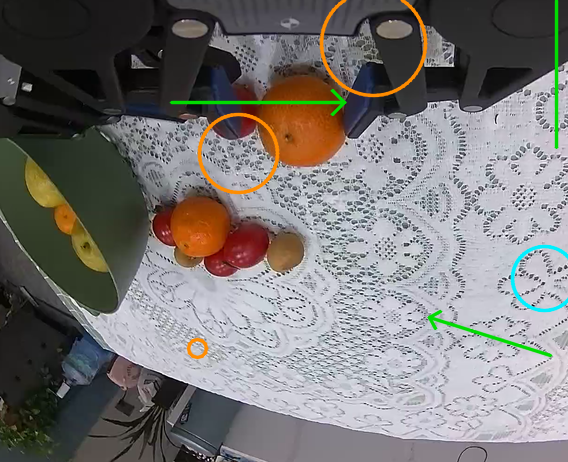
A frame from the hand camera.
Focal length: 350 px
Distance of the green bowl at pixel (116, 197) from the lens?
237 millimeters
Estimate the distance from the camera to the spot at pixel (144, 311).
454 millimeters
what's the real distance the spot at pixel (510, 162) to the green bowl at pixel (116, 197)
259 millimeters
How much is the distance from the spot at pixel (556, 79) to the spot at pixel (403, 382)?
309 millimeters
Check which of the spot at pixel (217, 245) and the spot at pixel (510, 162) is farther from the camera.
The spot at pixel (217, 245)
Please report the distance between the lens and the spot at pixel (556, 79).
119 millimeters
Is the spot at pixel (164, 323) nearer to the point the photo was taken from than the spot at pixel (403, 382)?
No
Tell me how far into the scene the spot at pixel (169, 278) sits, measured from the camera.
362 millimeters
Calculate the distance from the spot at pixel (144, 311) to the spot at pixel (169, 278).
132 millimeters
